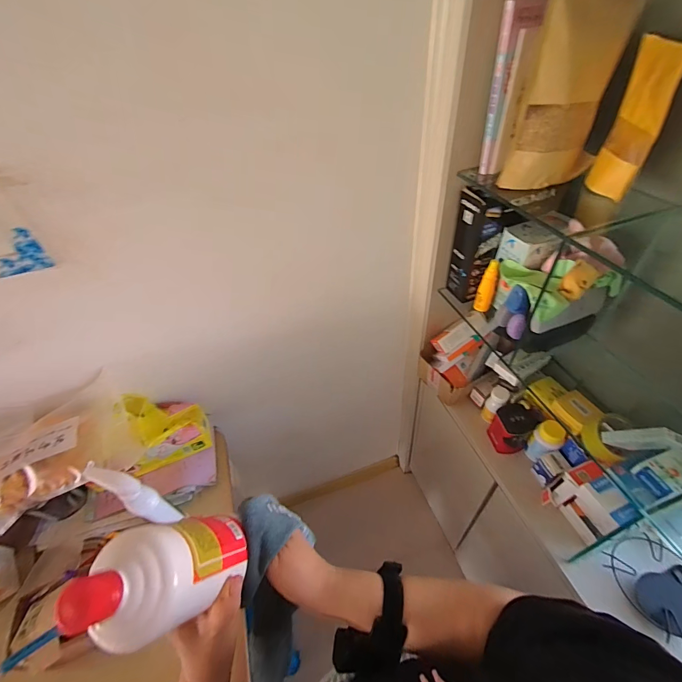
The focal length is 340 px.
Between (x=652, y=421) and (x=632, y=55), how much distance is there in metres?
0.604

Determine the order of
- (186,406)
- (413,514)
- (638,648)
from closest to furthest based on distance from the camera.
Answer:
(638,648) → (186,406) → (413,514)

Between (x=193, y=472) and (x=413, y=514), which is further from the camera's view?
(x=413, y=514)

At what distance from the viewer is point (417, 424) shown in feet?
3.925

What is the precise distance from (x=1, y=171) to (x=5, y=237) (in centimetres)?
10.5

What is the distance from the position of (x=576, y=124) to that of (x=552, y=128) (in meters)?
0.038

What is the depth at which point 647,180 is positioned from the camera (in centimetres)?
55.1

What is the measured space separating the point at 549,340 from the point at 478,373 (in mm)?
189

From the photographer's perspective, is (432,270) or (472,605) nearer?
(472,605)

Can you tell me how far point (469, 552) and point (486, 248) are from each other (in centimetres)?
92.1

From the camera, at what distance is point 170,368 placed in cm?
86.4

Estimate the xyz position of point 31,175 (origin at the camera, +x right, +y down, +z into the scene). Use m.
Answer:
(-0.455, -0.243, 0.507)

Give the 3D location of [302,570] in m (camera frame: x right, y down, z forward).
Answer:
(-0.040, 0.239, 0.357)

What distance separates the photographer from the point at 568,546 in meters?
0.667

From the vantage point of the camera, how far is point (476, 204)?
650 millimetres

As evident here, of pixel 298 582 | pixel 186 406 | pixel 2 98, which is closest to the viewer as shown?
pixel 298 582

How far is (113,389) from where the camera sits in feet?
2.579

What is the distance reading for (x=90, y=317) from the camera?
0.684 meters

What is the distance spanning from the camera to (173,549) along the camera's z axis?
262 millimetres

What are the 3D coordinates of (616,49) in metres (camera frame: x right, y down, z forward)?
(0.387, -0.409, 0.480)

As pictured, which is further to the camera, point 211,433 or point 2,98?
point 211,433

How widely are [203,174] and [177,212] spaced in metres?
0.103

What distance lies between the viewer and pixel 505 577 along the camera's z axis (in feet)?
2.835
